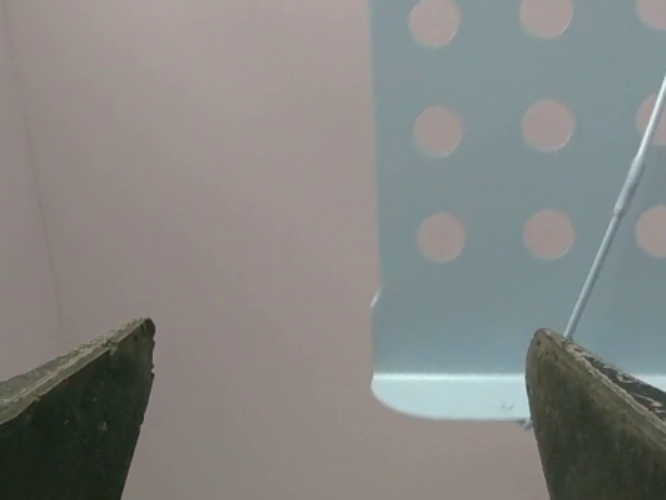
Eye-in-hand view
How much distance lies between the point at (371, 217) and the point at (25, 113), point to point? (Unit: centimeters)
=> 35.7 cm.
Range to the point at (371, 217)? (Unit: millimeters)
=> 650 mm.
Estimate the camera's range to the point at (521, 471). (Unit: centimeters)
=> 69.7 cm.
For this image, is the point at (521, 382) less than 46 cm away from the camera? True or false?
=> True.
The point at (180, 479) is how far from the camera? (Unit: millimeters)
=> 737 mm.
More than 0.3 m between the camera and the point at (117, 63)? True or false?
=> True.
